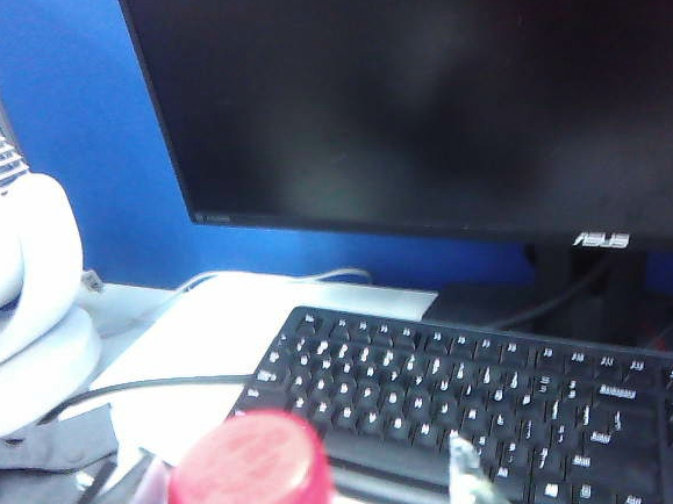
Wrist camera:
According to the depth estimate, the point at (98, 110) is 620 millimetres from the camera.
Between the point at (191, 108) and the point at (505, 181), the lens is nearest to the point at (505, 181).
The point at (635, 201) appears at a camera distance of 305 millimetres.
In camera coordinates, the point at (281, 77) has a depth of 348 millimetres.
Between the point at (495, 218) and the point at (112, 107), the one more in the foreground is the point at (495, 218).
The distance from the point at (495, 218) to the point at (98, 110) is 489 millimetres.
